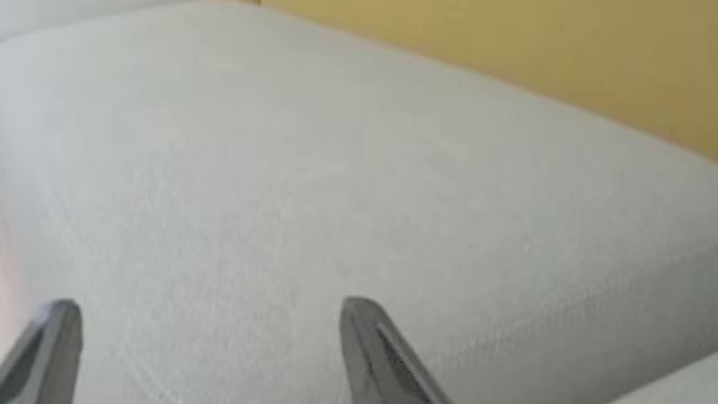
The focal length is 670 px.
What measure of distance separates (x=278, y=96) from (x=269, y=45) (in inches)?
8.78

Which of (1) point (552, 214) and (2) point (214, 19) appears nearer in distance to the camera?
(1) point (552, 214)

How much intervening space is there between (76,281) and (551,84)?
0.58 metres

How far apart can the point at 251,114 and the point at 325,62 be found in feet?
0.68

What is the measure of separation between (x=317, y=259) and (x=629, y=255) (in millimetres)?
222

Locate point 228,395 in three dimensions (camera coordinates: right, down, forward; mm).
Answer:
(-76, 115, 387)

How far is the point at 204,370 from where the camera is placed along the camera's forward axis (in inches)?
15.71

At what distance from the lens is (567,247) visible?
1.689 feet

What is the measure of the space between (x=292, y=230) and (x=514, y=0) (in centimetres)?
48.9

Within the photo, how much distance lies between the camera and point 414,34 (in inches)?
40.25

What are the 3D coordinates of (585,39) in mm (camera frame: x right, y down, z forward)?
(232, -169, 788)

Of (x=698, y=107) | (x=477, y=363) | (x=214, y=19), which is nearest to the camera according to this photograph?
(x=477, y=363)

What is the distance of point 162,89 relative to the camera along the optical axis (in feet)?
2.60

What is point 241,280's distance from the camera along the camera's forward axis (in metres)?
0.46

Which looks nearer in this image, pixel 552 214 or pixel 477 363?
pixel 477 363

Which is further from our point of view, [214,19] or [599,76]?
[214,19]

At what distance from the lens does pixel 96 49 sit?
98.4cm

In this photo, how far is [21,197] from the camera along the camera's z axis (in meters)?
0.70

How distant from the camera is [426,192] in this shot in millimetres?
559

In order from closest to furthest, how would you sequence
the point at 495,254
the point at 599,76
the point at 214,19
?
the point at 495,254, the point at 599,76, the point at 214,19

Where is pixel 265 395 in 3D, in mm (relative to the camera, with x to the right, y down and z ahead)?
(-54, 115, 388)

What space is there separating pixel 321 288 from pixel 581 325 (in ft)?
0.57

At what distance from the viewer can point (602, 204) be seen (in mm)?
563
